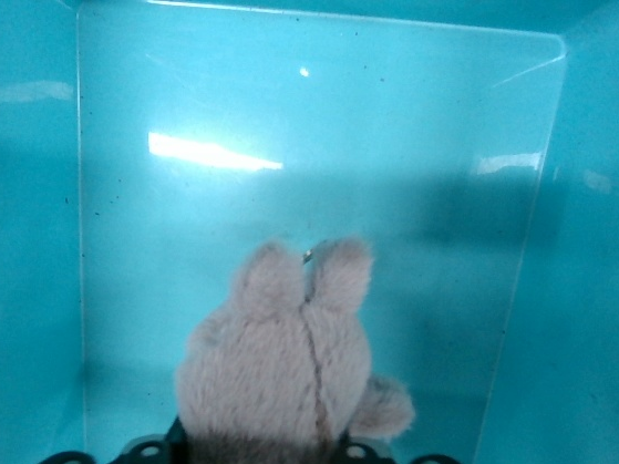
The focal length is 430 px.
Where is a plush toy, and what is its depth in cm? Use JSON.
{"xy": [276, 381], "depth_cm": 12.5}
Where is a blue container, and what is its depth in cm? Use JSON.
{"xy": [125, 143], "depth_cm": 20.3}
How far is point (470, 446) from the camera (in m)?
0.232
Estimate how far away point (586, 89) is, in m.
0.174
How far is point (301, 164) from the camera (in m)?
0.202
